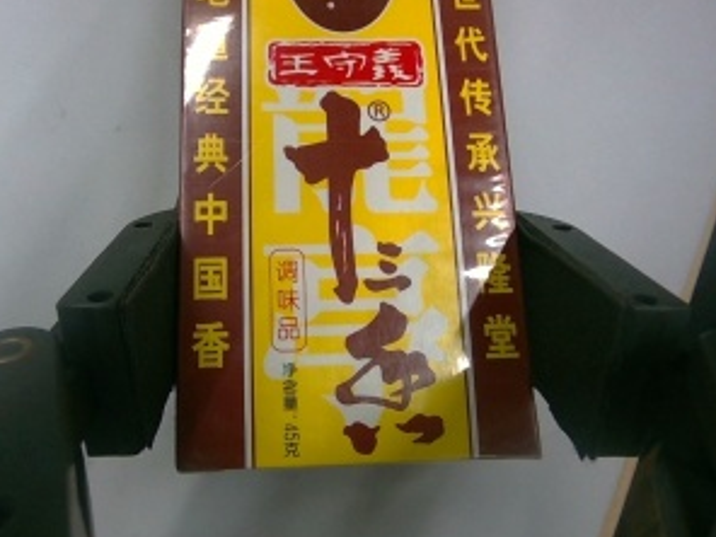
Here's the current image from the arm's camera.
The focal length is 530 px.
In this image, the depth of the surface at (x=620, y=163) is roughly 5.7 in.
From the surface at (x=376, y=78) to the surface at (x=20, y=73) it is 3.5 in.
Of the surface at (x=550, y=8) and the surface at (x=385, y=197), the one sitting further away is the surface at (x=550, y=8).
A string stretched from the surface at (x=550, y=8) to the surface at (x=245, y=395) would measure 5.5 in.
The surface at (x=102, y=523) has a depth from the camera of 4.0 in.
